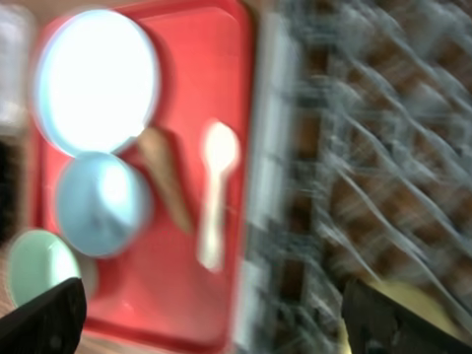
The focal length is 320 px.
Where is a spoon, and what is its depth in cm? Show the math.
Pixel: (222, 152)
Edges: (214, 271), (222, 125)
Size in the image = √((222 − 214)² + (271 − 125)²) = 146 px
Actual size ≈ 16.0 cm
Depth = focal length × actual size / size in the image = 320 × 16.0 / 146 = 35.1 cm
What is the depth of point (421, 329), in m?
0.06
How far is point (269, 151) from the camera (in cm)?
24.5
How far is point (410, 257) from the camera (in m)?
0.28
